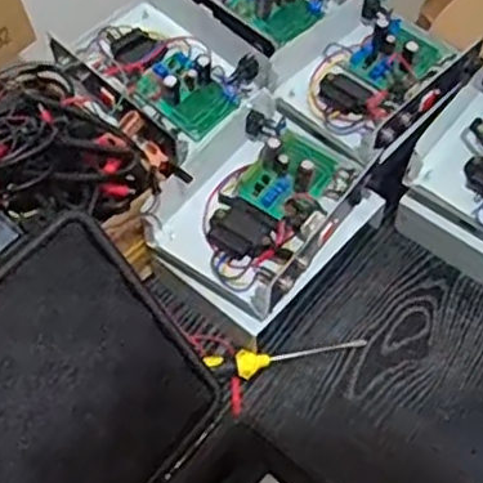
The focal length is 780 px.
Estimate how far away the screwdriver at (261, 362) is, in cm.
75.8
